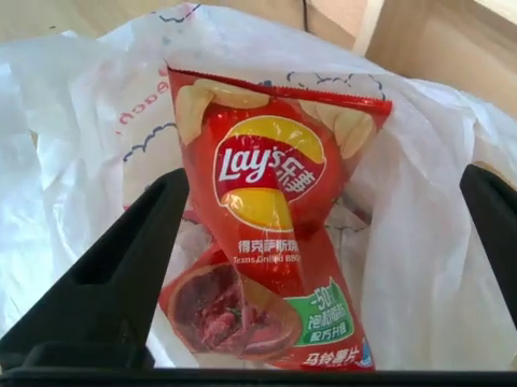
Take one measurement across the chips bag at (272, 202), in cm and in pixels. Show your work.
Actual size ~ 16.0 cm
Edges: (262, 360), (280, 87)
Apparent size = sqrt((280 - 262)**2 + (360 - 87)**2) = 274 px
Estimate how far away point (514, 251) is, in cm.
8.9
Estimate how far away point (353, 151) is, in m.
0.25
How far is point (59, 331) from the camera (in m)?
0.06
